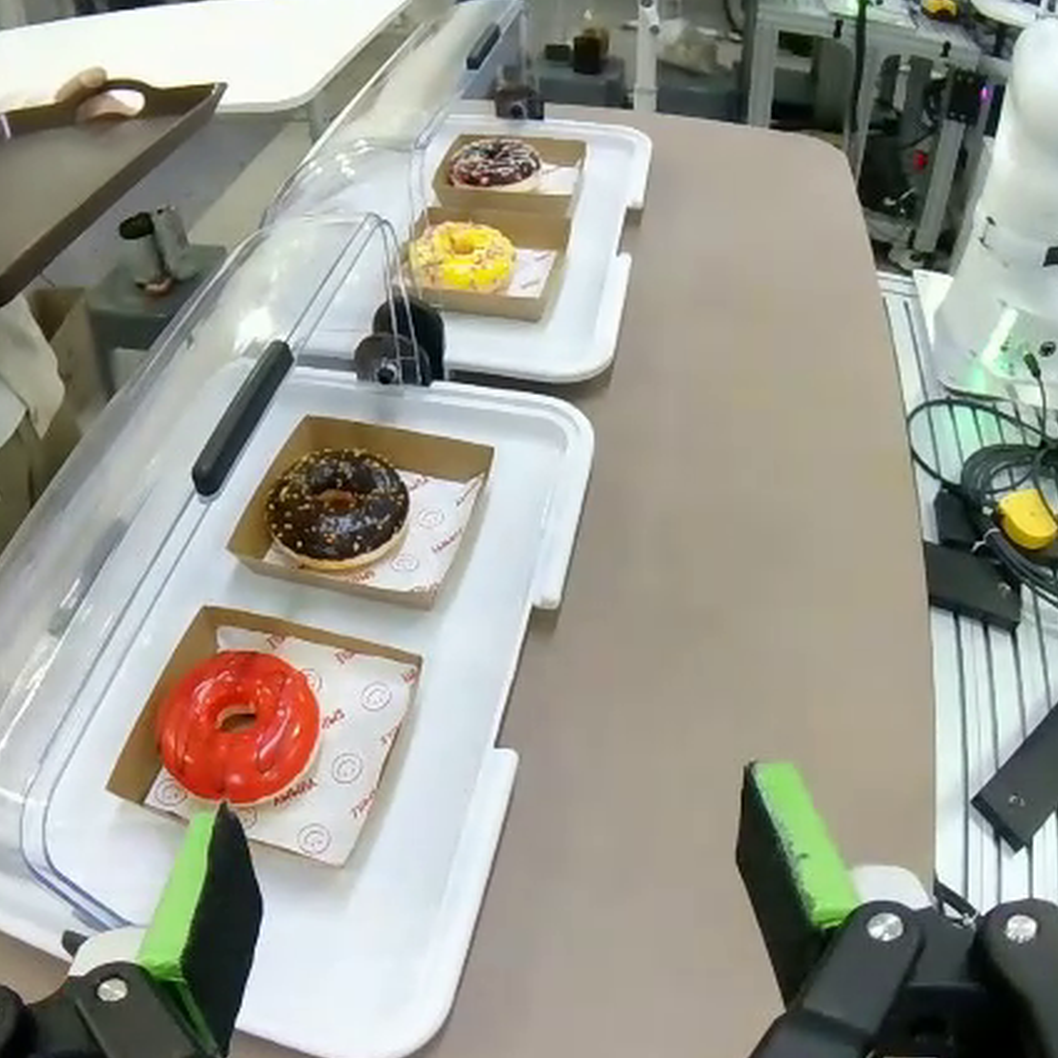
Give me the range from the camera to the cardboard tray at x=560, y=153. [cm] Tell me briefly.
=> The depth of the cardboard tray at x=560, y=153 is 89.8 cm.
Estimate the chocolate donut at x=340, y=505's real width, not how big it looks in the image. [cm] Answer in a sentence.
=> Side to side, the width of the chocolate donut at x=340, y=505 is about 9.0 cm.
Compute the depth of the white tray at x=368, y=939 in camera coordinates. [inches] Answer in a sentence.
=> In this image, the depth of the white tray at x=368, y=939 is roughly 16.8 in.
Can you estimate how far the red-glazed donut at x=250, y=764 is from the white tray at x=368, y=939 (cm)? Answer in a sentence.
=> Measured point to point, the white tray at x=368, y=939 and the red-glazed donut at x=250, y=764 are 10.9 cm apart.
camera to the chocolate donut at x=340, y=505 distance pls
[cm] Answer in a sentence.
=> From the lens, the chocolate donut at x=340, y=505 is about 57.8 cm away.
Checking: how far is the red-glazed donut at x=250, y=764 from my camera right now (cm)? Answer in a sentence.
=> The red-glazed donut at x=250, y=764 lies at roughly 46.0 cm from the camera.
